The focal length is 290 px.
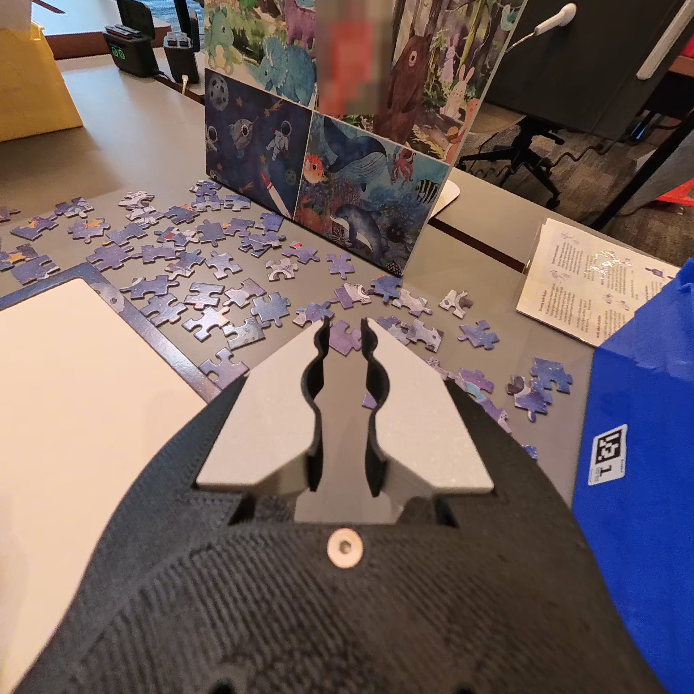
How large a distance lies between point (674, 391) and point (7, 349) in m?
0.462

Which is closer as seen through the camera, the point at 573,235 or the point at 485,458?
the point at 485,458

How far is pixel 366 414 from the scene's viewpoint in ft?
0.760

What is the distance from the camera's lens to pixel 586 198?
6.515 ft

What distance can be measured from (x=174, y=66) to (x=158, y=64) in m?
0.110

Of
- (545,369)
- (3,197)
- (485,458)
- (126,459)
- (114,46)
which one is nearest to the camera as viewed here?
(485,458)

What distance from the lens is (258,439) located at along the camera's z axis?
7.4 cm

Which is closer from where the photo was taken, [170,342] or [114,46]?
[170,342]

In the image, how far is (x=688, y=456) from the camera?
14.1 cm

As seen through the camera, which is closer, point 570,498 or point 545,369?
point 570,498

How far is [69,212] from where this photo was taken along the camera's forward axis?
0.324 m

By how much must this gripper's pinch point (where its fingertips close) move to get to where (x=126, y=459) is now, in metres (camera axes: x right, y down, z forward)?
(-0.149, 0.090, 0.044)

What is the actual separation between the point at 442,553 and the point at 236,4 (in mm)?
450

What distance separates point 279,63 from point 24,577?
1.438 ft

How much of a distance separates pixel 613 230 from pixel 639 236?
6.17 inches

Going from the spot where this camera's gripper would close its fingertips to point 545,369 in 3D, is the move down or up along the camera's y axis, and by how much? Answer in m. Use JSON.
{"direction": "down", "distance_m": 0.035}

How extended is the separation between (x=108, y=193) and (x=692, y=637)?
0.561m

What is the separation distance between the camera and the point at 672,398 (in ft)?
0.550

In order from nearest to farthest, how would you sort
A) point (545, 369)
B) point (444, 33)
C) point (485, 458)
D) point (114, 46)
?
point (485, 458) → point (444, 33) → point (545, 369) → point (114, 46)

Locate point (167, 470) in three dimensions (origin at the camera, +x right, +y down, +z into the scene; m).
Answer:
(-0.041, 0.028, 0.066)

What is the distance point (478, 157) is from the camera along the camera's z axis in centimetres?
188.1

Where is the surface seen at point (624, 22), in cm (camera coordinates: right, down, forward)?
(18.8, -22.1, 19.8)

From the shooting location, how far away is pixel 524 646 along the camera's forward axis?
40 mm

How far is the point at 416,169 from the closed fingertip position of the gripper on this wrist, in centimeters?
19.8

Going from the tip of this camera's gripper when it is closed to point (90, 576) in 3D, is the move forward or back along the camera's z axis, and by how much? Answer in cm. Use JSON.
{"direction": "back", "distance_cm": 10.3}

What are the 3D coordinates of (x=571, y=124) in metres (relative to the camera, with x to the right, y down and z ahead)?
(0.177, -0.175, 0.230)

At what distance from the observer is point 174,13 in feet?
10.041
